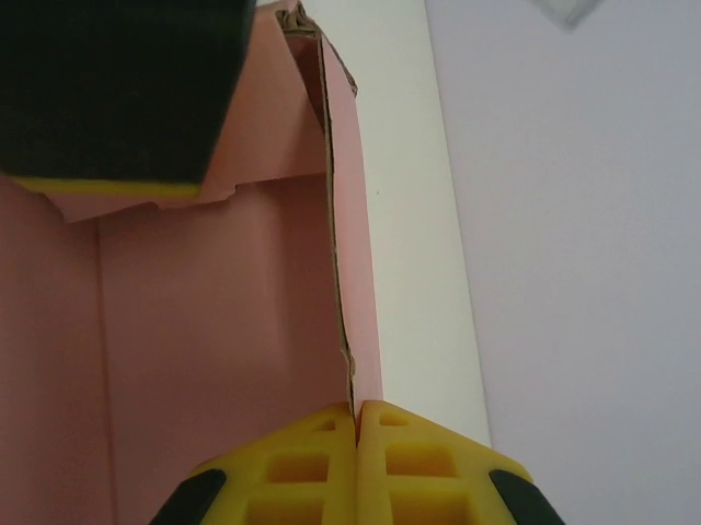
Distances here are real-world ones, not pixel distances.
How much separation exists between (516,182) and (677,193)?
14.3cm

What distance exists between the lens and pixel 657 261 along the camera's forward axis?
0.409m

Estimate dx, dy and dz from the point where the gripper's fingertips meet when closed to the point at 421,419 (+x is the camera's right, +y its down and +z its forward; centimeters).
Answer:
(1.2, -0.6, -1.4)

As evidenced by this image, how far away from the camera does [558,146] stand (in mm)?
432

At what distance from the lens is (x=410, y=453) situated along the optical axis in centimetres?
7.2

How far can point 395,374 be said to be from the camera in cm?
34.0

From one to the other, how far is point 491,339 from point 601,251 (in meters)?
0.159

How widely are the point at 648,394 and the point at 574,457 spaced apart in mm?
117

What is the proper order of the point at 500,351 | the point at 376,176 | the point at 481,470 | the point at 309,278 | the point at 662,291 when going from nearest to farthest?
the point at 481,470
the point at 309,278
the point at 376,176
the point at 662,291
the point at 500,351

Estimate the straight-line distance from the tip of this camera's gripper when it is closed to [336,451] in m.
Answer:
0.025

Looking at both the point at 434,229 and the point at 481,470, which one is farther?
the point at 434,229

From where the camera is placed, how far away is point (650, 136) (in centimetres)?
39.1

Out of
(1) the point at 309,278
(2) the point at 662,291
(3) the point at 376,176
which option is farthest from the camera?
(2) the point at 662,291

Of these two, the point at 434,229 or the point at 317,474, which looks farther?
the point at 434,229

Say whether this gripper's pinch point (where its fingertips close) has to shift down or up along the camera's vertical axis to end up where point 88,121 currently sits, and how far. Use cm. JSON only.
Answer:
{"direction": "up", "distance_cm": 5.3}

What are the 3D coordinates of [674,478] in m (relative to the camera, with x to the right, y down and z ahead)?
(0.338, 0.228, 0.445)

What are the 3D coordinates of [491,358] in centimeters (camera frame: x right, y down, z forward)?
(16.8, 11.7, 51.8)

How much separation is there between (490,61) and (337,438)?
0.468 m

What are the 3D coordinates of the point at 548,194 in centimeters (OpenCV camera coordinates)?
(20.5, -7.1, 44.6)

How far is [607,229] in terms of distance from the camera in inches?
16.74

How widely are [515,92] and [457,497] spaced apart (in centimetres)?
46.2

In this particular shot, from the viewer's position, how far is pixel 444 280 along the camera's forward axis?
0.443 meters

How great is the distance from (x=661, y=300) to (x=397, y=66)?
0.341 m

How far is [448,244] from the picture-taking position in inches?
18.32

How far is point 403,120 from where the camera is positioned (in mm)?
393

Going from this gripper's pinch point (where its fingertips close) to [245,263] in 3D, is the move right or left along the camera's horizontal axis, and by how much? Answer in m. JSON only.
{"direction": "left", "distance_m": 0.027}
